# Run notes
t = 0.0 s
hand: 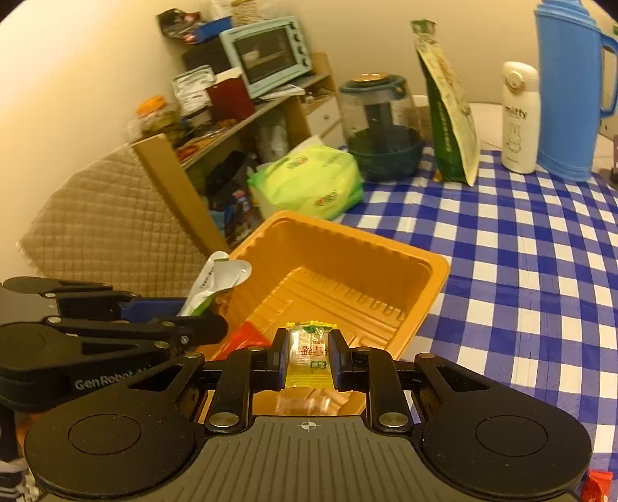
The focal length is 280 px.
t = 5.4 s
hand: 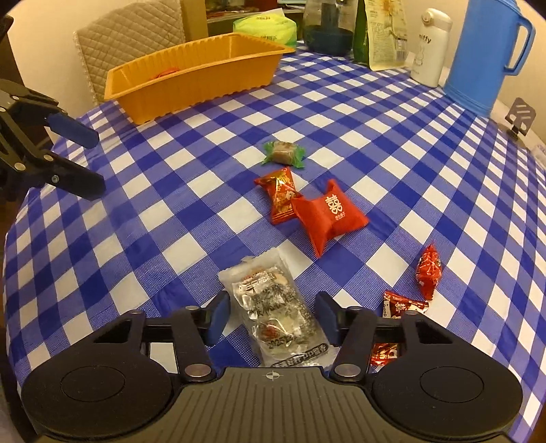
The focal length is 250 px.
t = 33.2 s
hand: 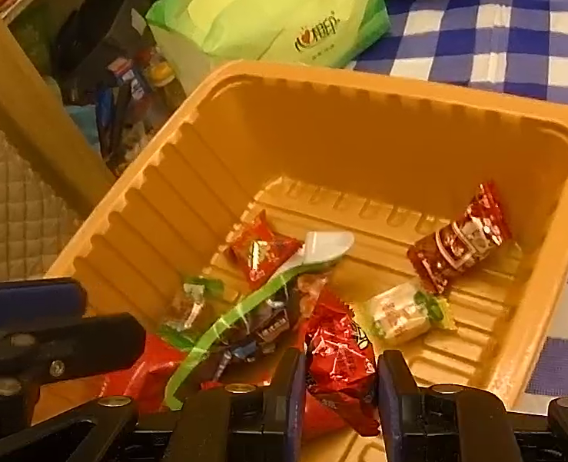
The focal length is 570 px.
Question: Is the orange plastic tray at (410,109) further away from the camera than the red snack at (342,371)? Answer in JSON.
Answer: {"result": true}

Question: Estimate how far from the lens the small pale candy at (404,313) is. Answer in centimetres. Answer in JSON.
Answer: {"result_cm": 24.1}

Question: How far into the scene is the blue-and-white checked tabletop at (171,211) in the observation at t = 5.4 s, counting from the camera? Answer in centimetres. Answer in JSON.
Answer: {"result_cm": 21.1}

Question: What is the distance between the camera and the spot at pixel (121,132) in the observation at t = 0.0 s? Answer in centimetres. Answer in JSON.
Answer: {"result_cm": 78.3}

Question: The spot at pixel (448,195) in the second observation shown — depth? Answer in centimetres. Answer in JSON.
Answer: {"result_cm": 22.4}

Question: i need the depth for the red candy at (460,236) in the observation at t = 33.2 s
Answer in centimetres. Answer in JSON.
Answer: {"result_cm": 24.4}

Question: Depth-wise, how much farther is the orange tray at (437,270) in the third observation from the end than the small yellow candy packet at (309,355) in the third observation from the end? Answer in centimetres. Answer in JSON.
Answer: {"result_cm": 9.4}

